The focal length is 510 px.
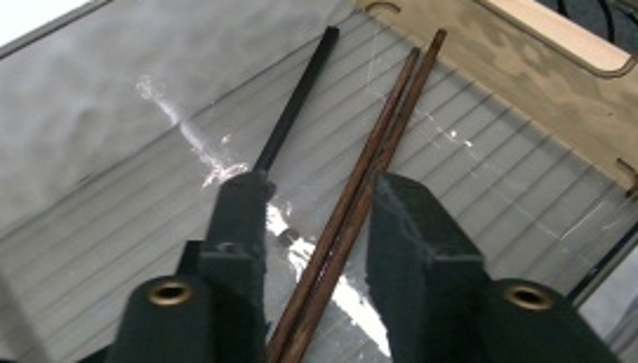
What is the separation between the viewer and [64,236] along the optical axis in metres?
0.193

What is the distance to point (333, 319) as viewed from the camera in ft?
0.600

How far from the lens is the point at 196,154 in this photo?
0.215 meters

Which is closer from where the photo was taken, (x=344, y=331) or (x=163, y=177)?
(x=344, y=331)

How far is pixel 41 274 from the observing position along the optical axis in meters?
0.185

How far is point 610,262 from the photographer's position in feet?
0.391

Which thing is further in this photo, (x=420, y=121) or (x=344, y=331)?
(x=420, y=121)

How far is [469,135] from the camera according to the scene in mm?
226

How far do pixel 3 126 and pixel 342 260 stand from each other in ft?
0.416

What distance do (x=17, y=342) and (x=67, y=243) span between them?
0.129ft

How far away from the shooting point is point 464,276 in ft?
0.232

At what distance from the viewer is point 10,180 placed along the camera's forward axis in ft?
0.582

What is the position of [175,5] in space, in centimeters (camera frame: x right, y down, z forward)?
(-5.2, -6.4, 18.1)

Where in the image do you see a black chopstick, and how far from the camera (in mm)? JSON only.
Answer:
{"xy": [295, 109], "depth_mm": 227}

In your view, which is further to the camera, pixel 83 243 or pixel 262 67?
pixel 262 67

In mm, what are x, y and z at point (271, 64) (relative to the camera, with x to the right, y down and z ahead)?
(-23, -55, 242)

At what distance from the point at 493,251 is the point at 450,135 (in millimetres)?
53
